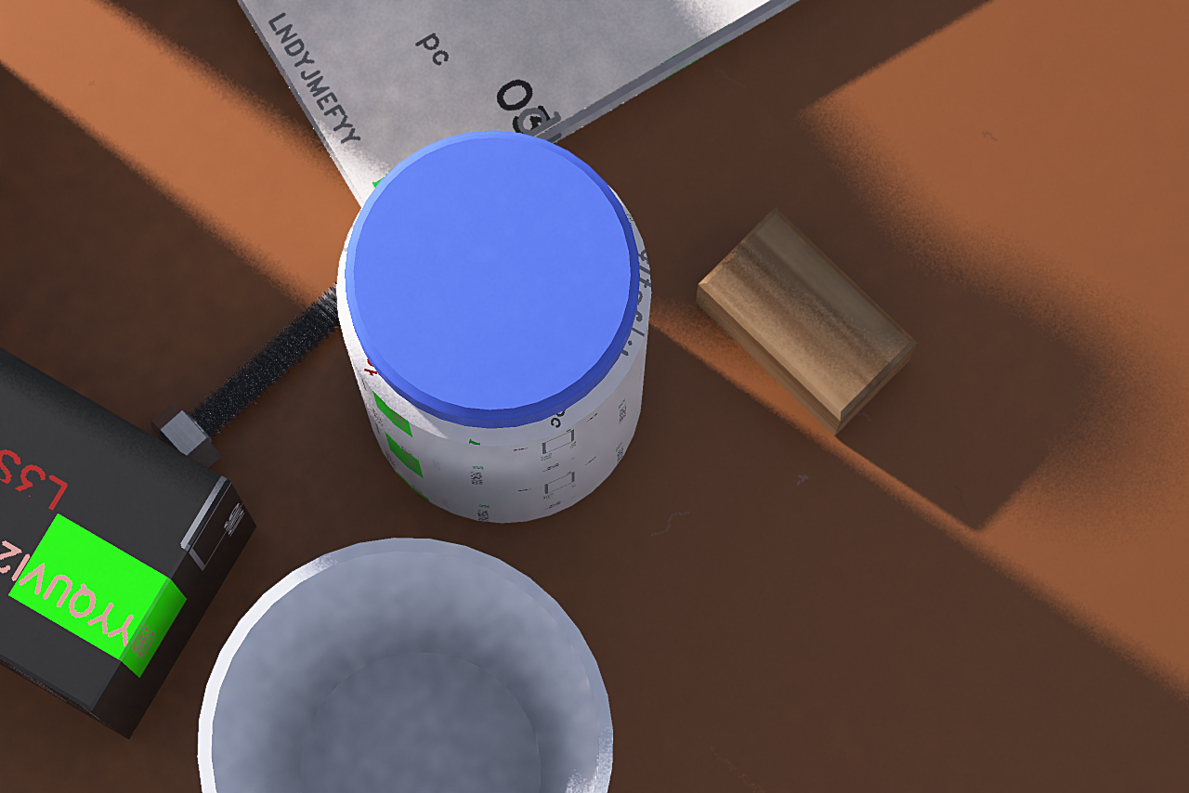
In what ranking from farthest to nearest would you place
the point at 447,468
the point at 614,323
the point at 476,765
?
the point at 476,765 → the point at 447,468 → the point at 614,323

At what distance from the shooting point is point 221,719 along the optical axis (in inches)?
37.15

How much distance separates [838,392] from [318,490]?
13.0cm

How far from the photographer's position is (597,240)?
0.892 m

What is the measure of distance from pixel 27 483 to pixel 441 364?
0.120 m

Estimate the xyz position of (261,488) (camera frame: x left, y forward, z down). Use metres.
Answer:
(0.081, 1.037, 0.023)

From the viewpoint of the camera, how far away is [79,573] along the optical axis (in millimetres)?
951

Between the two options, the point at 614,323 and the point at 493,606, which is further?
the point at 493,606

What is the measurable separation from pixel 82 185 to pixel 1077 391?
0.251 meters

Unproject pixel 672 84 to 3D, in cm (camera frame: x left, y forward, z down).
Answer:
(-2.0, 105.4, -7.8)

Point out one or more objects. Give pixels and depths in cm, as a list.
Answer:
- bolt (247,383): 102.8 cm
- jar (497,324): 88.9 cm

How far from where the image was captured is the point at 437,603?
982 mm

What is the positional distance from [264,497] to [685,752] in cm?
12.0

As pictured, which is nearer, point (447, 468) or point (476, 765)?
point (447, 468)

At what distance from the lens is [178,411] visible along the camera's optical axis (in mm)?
1025

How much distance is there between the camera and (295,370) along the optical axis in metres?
1.042

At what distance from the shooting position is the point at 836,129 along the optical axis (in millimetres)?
1052

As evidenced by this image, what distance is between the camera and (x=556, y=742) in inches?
39.18
